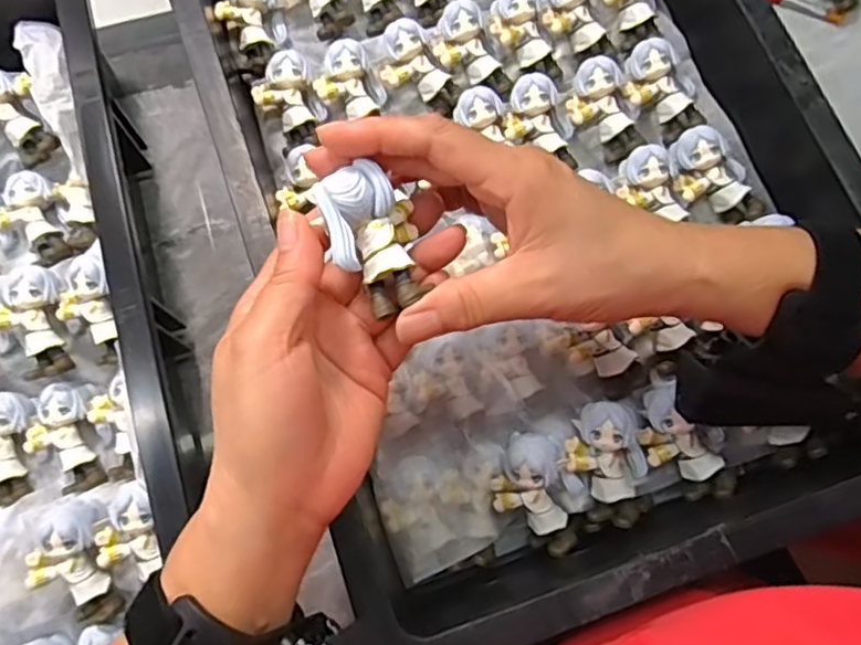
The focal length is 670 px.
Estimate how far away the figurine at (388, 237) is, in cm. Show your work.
Edge pixels: (344, 167), (397, 315)
Actual size ≈ 6.2 cm
Size in the image = √((397 − 344)² + (315 − 167)²) = 157 px
Depth = focal length × actual size ÷ size in the image = 670 × 6.2 ÷ 157 = 26.5 cm
